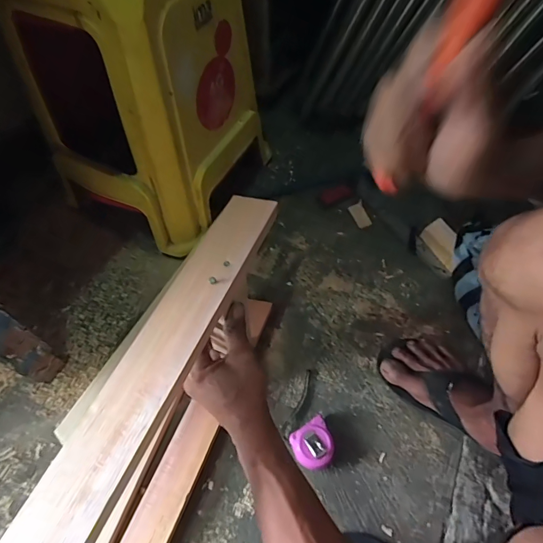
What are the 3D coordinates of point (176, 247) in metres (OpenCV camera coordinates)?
(-0.184, -0.050, 0.724)

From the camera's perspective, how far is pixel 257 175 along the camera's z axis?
2.773ft

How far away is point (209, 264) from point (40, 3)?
0.402 meters

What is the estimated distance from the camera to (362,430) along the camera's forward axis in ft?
2.008

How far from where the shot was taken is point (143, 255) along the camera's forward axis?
2.463 feet

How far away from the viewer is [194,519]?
0.545m

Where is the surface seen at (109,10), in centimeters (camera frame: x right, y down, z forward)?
(-18.7, -30.1, 39.9)

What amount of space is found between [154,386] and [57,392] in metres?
0.377

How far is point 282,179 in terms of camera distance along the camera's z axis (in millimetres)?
858

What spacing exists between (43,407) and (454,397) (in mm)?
620

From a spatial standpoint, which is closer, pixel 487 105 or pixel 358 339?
pixel 487 105

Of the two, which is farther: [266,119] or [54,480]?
[266,119]

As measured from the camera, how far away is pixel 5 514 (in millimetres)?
539

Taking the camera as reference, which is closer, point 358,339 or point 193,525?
point 193,525

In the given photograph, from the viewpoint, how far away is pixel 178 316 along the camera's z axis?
37.0cm

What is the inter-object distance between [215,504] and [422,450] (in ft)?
1.017

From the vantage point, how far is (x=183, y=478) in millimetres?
547

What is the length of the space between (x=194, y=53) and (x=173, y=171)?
7.21 inches

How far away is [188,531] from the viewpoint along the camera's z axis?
0.538 m

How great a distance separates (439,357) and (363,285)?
17.7 cm

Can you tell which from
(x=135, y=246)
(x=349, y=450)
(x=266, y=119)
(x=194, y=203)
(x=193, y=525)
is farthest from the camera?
(x=266, y=119)

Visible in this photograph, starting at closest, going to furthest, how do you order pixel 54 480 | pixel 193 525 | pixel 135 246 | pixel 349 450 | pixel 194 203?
pixel 54 480 < pixel 193 525 < pixel 349 450 < pixel 194 203 < pixel 135 246

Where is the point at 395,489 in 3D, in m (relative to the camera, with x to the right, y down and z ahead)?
(0.173, 0.302, 0.578)
